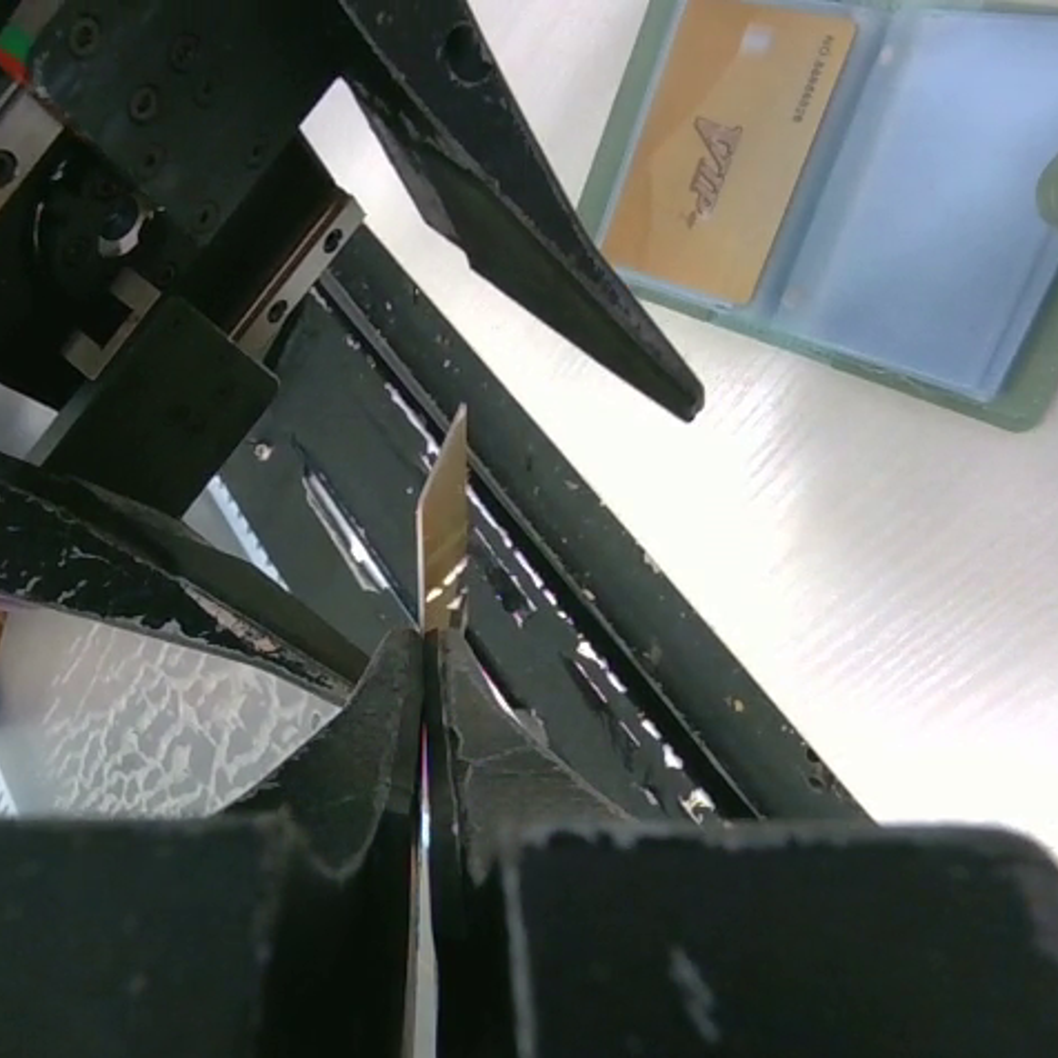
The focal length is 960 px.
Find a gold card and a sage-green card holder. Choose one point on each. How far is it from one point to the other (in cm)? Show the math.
Gold card: at (754, 56), depth ≈ 29.3 cm
Sage-green card holder: at (885, 190), depth ≈ 27.5 cm
Offset in the image plane ≈ 5.7 cm
Depth offset = 29.3 - 27.5 = 1.8 cm
Straight-line distance = √(offset in the image plane² + depth offset²) = √(5.7² + 1.8²) = 6.0 cm
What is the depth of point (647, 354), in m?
0.18
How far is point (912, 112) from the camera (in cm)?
27.0
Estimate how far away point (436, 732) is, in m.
0.10
